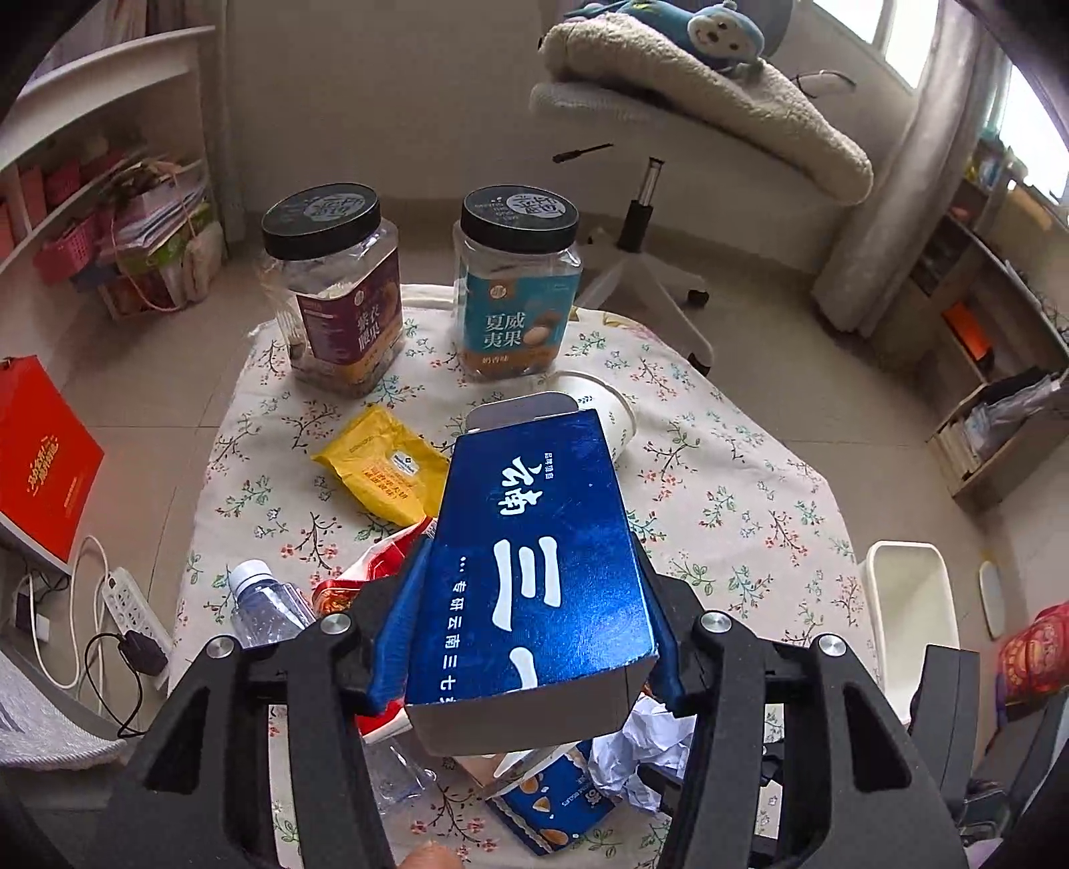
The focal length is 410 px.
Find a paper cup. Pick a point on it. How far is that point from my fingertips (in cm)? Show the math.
Where the fingertips would meet: at (525, 550), depth ≈ 13.1 cm
Paper cup: at (588, 390), depth ≈ 31.6 cm
Ahead = object depth - fingertip depth = 31.6 - 13.1 = 18.5 cm
Right of the fingertips ≈ 4.8 cm
Down from the fingertips ≈ -7.5 cm
Distance = sqrt(ahead^2 + right^2 + down^2) = sqrt(18.5^2 + 4.8^2 + (-7.5)^2) = 20.5 cm
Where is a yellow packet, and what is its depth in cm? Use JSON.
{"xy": [384, 462], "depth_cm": 30.7}
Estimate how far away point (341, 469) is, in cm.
28.7
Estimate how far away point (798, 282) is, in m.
1.285
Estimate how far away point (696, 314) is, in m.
1.019
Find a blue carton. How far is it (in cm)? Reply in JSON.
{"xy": [532, 647], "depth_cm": 8.2}
